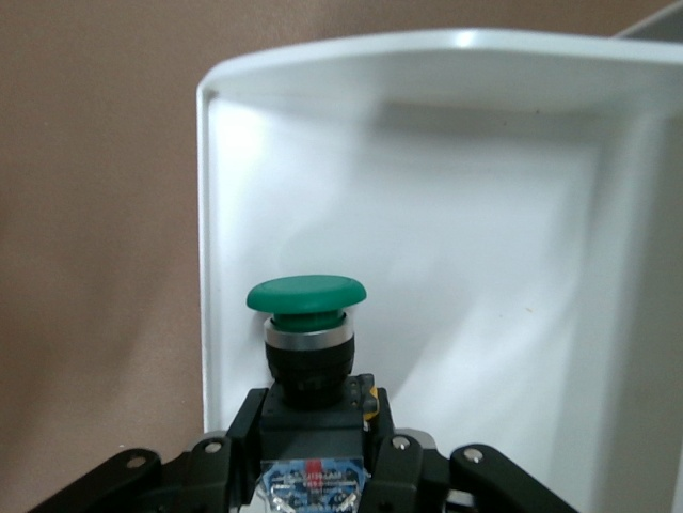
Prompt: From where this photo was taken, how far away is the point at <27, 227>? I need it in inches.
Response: around 9.0 inches

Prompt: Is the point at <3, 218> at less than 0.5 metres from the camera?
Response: yes

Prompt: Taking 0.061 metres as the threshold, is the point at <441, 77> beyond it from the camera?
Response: yes

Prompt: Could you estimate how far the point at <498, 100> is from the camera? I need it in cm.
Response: around 15.5 centimetres

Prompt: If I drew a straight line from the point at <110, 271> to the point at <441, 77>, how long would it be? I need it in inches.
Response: around 8.1 inches

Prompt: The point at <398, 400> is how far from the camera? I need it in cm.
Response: around 19.2 centimetres

